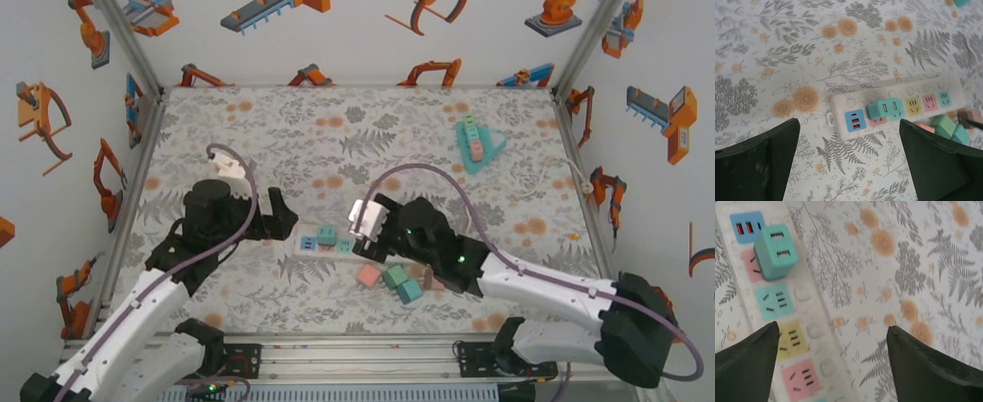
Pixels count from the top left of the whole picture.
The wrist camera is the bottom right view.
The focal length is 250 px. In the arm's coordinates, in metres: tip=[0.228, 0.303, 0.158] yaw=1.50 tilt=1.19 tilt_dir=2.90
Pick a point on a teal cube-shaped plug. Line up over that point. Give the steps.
Teal cube-shaped plug: pixel (775, 250)
Going straight down, the gripper lands at: (787, 347)
Error right in the picture ≈ -0.028 m
Error up in the picture ≈ 0.078 m
Picture right, in the arm's axes = (cos(yaw), sin(yaw)) = (cos(1.50), sin(1.50)) = (0.071, 0.997)
Picture up, in the arm's axes = (-sin(yaw), cos(yaw)) = (-0.997, 0.071)
Move = error right × picture right + error up × picture up = -0.028 × (0.071, 0.997) + 0.078 × (-0.997, 0.071) = (-0.080, -0.022) m
Goal = tip + move = (0.228, 0.303) + (-0.080, -0.022) = (0.148, 0.281) m
Length of the move = √((-0.080)² + (-0.022)²) = 0.083 m
Lined up before moving (within 0.02 m)? 0.083 ≥ 0.02, so no
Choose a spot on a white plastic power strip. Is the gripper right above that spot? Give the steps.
White plastic power strip: pixel (829, 351)
Going straight down, the gripper lands at: (787, 347)
Error right in the picture ≈ 0.045 m
Error up in the picture ≈ -0.003 m
Picture right, in the arm's axes = (cos(yaw), sin(yaw)) = (cos(1.50), sin(1.50)) = (0.071, 0.997)
Picture up, in the arm's axes = (-sin(yaw), cos(yaw)) = (-0.997, 0.071)
Move = error right × picture right + error up × picture up = 0.045 × (0.071, 0.997) + (-0.003) × (-0.997, 0.071) = (0.006, 0.045) m
Goal = tip + move = (0.228, 0.303) + (0.006, 0.045) = (0.234, 0.348) m
Length of the move = √(0.006² + 0.045²) = 0.045 m
Lined up (within 0.02 m)? 0.045 ≥ 0.02, so no
